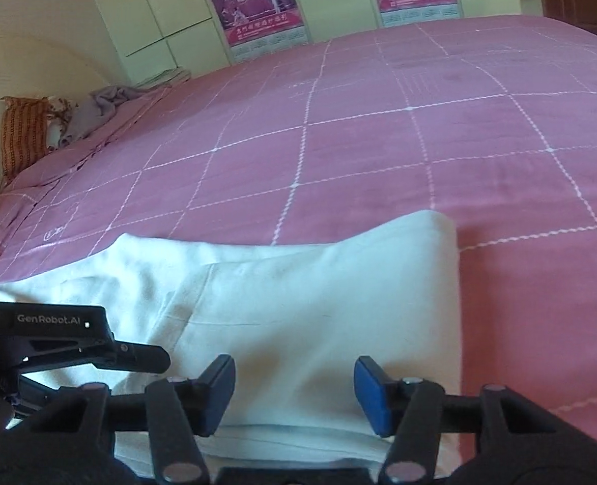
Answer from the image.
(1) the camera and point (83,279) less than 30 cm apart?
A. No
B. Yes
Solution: A.
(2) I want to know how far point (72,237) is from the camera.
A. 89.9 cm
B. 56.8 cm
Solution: B.
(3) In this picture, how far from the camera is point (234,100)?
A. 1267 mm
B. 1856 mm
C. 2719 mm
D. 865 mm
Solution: D.
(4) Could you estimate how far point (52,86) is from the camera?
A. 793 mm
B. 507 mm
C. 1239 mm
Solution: C.
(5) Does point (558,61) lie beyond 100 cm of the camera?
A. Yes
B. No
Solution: B.
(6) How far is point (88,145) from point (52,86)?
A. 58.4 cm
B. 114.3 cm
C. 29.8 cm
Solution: A.
